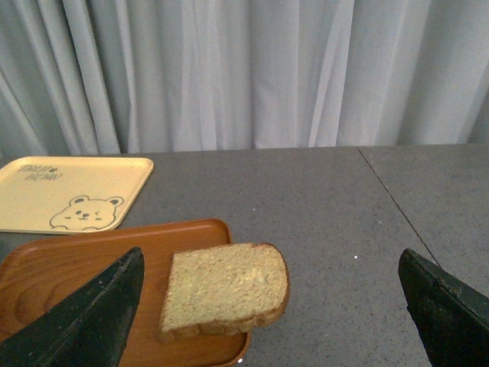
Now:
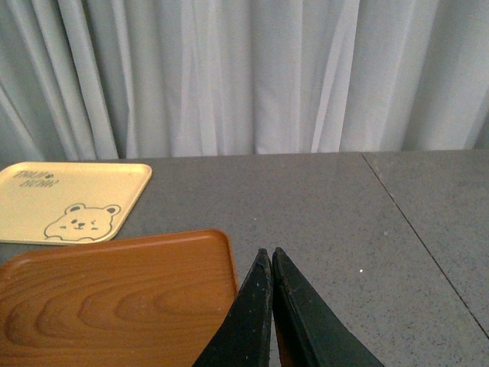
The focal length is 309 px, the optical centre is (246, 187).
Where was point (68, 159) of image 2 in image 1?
[71, 153]
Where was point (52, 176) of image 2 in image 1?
[56, 170]
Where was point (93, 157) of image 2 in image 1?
[95, 152]
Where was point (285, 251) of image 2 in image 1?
[283, 239]
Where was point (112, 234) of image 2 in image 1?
[116, 223]
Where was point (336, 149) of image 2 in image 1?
[333, 144]
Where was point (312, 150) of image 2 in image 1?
[310, 145]
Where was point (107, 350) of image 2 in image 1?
hidden
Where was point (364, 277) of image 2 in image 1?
[358, 263]
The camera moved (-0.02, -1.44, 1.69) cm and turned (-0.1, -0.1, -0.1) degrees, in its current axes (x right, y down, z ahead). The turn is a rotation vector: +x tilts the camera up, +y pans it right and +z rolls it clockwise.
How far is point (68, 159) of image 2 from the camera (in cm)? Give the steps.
Match in image 1: (71, 153)
Lens distortion: small
Corrected for the turn = (71, 153) rotated by (0.1, 0.1, 0.1) degrees = (72, 152)
Parallax in y = 152 - 159 = -7 px, too small to triangulate
Depth by eye ≈ 67.5 cm
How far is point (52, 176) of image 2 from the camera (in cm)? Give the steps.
Match in image 1: (56, 170)
Lens distortion: small
Corrected for the turn = (56, 170) rotated by (0.1, 0.1, 0.1) degrees = (57, 169)
Parallax in y = 169 - 176 = -7 px, too small to triangulate
Depth by eye ≈ 61.7 cm
